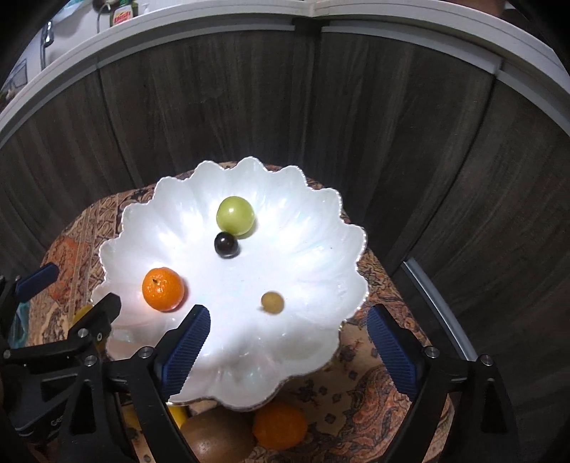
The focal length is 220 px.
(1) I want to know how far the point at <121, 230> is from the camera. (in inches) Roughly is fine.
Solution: 11
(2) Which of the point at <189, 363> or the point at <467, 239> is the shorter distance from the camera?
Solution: point at <189, 363>
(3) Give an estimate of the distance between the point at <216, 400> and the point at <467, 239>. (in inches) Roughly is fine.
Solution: 13
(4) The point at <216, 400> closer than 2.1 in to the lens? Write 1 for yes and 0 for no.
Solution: 0
